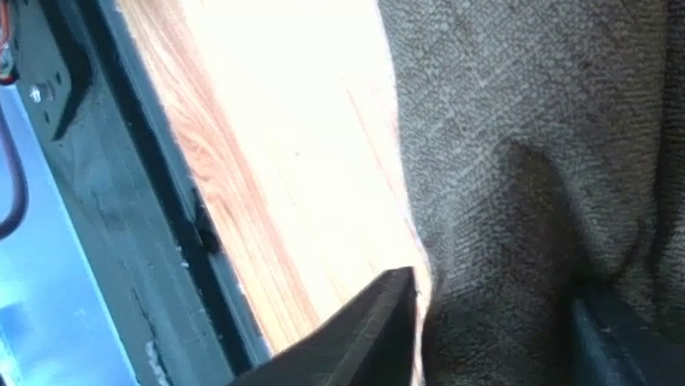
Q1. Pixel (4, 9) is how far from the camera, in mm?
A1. 408 millimetres

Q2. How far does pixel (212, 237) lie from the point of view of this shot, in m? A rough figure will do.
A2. 0.34 metres

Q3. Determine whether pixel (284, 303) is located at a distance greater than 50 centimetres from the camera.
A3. No

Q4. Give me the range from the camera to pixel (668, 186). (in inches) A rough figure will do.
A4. 5 inches

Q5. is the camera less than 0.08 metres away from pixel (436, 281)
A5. No

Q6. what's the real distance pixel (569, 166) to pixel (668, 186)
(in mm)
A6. 24 millimetres

